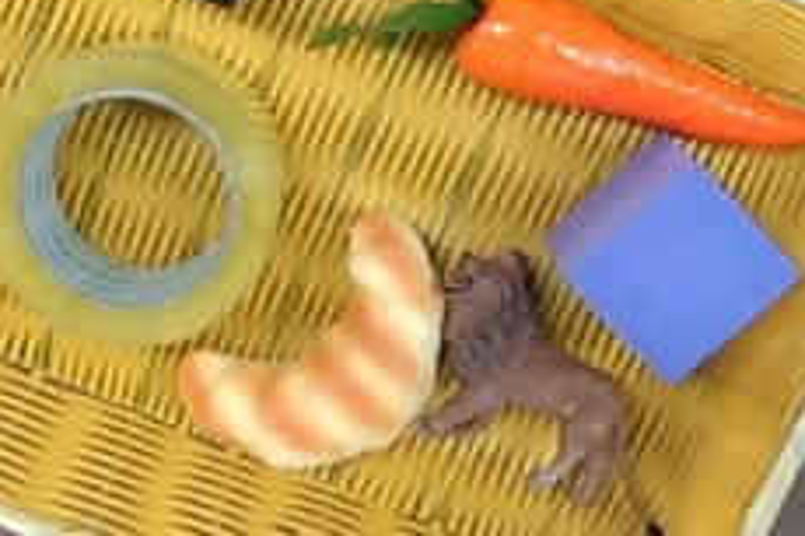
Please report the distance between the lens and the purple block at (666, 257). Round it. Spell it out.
Forty-eight centimetres

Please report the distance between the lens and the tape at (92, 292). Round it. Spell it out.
Fifty-one centimetres

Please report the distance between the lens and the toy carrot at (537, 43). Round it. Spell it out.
Forty-nine centimetres

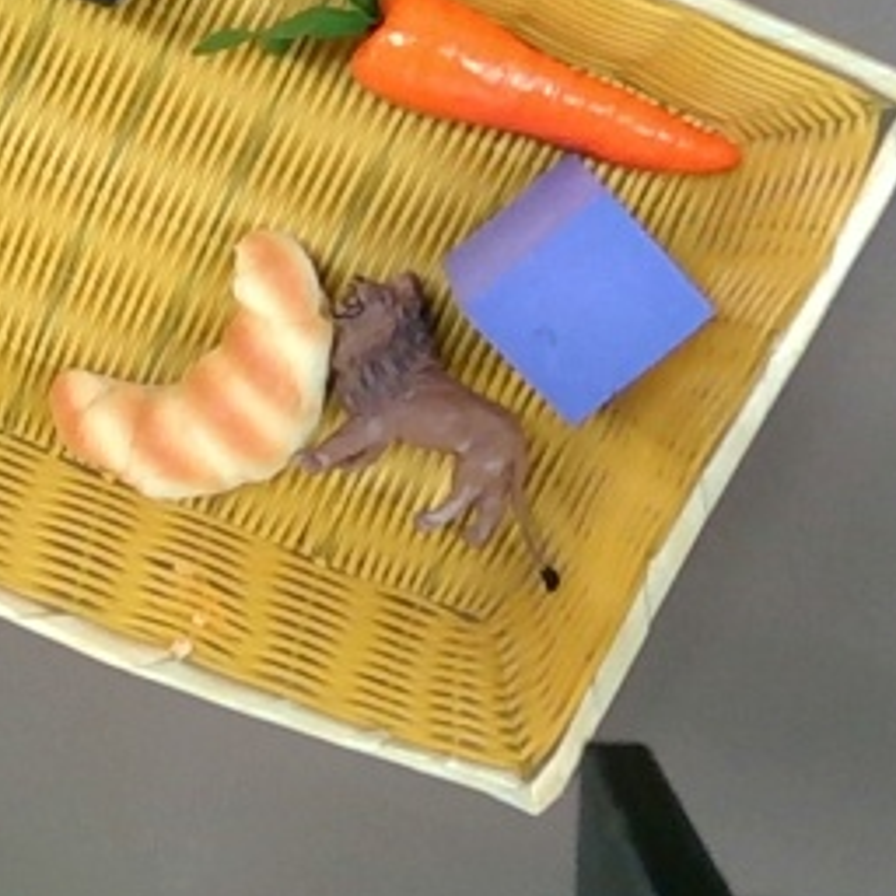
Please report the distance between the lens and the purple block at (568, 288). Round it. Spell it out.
Forty-four centimetres

